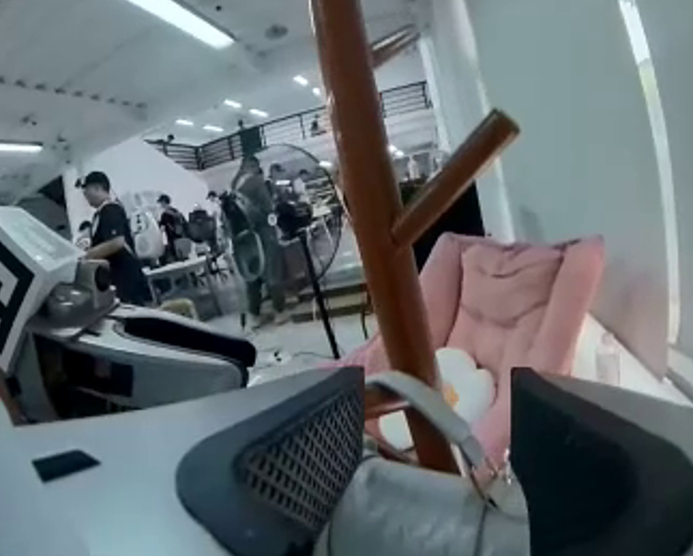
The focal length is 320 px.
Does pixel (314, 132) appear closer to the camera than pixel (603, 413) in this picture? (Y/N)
N

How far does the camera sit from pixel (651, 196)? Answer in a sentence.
It's about 44cm away.

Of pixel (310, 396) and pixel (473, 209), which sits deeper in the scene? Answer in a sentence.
Pixel (473, 209) lies farther out.

